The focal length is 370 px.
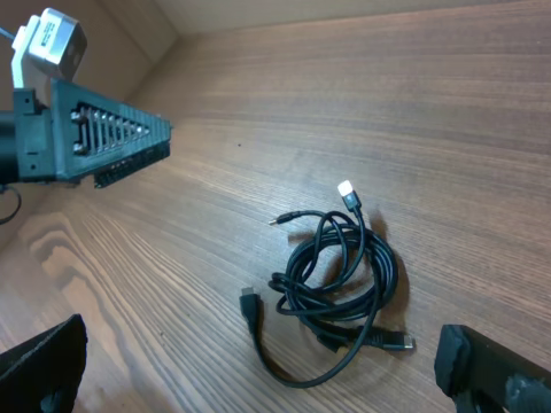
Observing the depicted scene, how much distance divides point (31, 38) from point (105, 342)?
395 millimetres

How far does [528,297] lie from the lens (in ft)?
0.979

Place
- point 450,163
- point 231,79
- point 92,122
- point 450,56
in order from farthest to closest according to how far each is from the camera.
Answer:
point 231,79
point 450,56
point 450,163
point 92,122

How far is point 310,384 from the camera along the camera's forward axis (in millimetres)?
333

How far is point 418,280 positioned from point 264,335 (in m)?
0.166

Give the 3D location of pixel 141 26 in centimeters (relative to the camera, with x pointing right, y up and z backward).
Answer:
(-33.6, 45.1, -92.0)

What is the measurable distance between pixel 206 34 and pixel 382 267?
78.1 cm

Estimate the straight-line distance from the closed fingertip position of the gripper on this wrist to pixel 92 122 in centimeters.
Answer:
21.7

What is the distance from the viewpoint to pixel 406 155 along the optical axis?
0.427 meters

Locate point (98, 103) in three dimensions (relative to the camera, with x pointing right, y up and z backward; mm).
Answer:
(-119, 69, -245)

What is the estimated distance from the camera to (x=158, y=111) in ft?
2.634

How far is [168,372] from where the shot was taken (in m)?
0.427

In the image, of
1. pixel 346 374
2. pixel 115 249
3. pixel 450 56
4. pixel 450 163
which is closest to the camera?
pixel 346 374

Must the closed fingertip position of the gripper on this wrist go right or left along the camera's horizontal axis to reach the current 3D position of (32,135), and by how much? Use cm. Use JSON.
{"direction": "left", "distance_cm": 15.7}

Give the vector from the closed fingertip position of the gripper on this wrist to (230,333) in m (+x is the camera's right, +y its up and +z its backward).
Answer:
(-0.049, -0.107, -0.321)

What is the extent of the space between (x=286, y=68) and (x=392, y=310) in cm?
46.2

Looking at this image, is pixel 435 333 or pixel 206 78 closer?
pixel 435 333

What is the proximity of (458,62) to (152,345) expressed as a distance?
521 millimetres

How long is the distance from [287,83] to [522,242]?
42.9cm

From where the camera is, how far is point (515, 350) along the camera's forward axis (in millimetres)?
284

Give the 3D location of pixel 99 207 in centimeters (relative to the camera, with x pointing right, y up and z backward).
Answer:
(-34.0, -0.1, -70.9)

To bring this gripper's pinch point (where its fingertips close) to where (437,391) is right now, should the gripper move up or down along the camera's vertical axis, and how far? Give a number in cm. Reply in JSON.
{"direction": "down", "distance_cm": 11.1}

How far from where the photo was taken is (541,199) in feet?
1.094

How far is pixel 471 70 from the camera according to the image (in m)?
0.448

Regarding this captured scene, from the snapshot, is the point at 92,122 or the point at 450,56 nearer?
the point at 92,122

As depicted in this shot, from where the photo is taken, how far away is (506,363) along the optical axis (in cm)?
7.3

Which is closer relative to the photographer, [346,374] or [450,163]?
[346,374]
